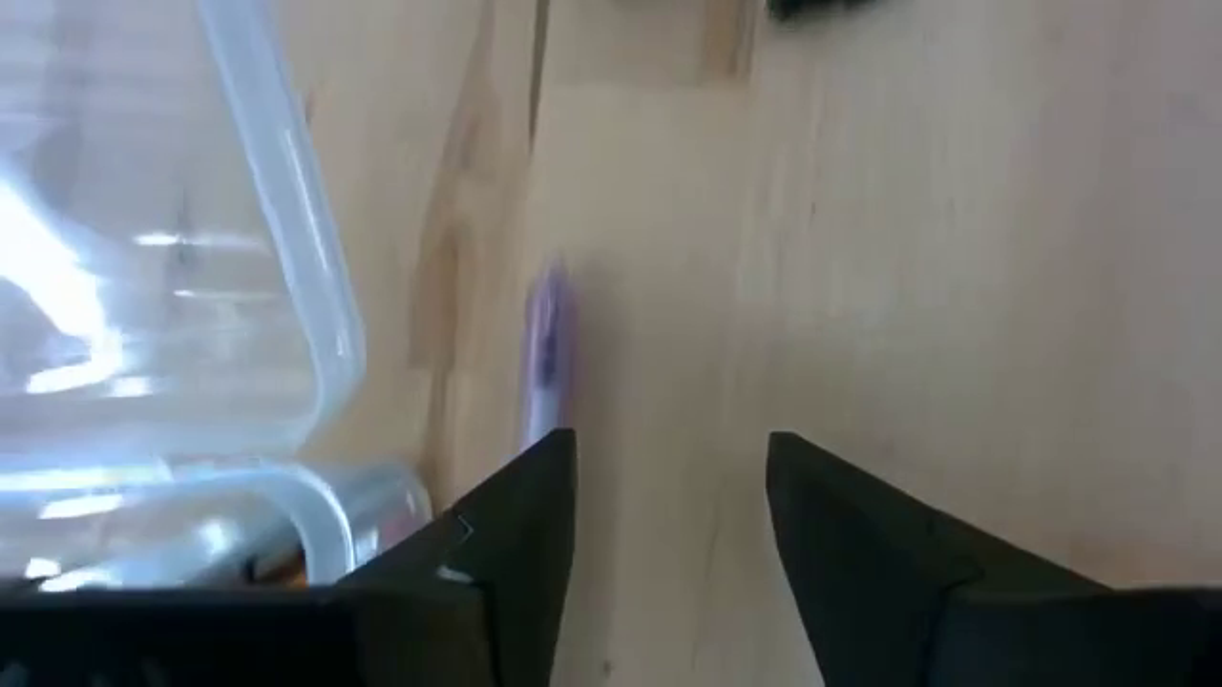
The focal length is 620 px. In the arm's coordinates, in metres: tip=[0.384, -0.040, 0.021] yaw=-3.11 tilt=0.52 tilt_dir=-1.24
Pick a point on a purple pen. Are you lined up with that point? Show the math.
Purple pen: at (548, 302)
Spot straight below the gripper: (678, 456)
Gap right in the image ≈ -0.026 m
Gap up in the image ≈ 0.031 m
Image right, in the arm's axes = (cos(yaw), sin(yaw)) = (cos(-3.11), sin(-3.11)) = (-1.000, -0.032)
Image up, in the arm's axes = (-sin(yaw), cos(yaw)) = (0.032, -1.000)
Move = gap right · image right + gap up · image up = -0.026 · (-1.000, -0.032) + 0.031 · (0.032, -1.000) = (0.027, -0.030) m
New position = tip + move = (0.384, -0.040) + (0.027, -0.030) = (0.411, -0.070) m
Distance to move = √(0.027² + (-0.030)²) = 0.040 m
Lined up (within 0.02 m)? 0.040 ≥ 0.02, so no
